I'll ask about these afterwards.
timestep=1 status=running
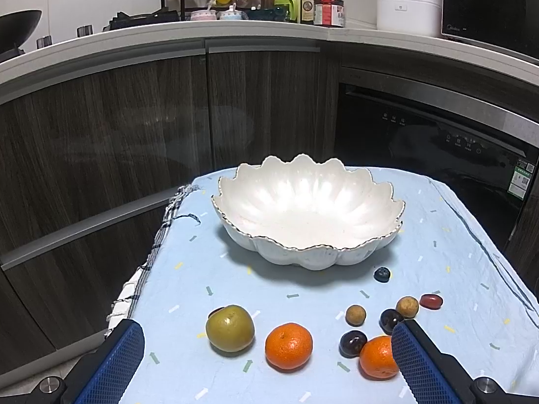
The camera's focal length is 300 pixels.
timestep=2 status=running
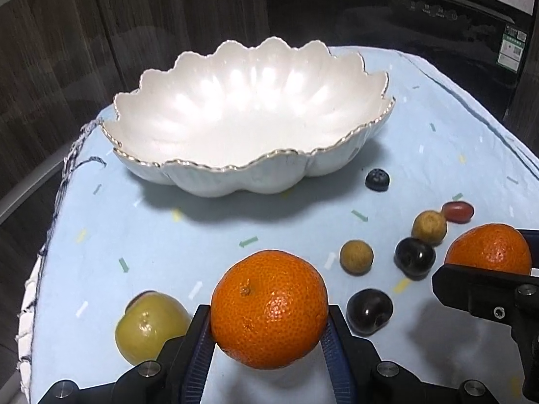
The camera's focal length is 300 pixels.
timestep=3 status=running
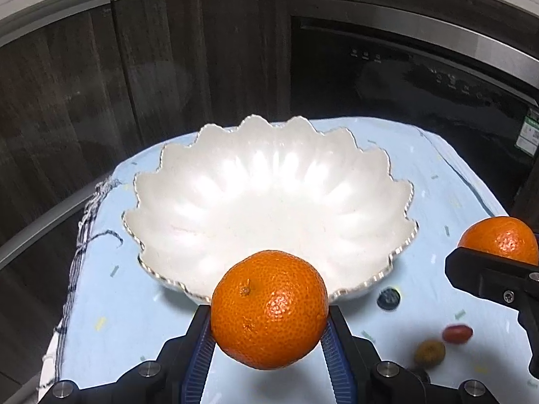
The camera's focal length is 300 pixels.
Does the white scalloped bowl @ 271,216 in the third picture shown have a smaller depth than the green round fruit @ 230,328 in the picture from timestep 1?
No
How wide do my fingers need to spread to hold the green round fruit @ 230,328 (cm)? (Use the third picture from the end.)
4.8 cm
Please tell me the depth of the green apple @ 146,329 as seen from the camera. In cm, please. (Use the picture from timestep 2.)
14.6 cm
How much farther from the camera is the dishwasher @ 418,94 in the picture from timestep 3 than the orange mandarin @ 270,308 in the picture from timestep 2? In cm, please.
39.8 cm
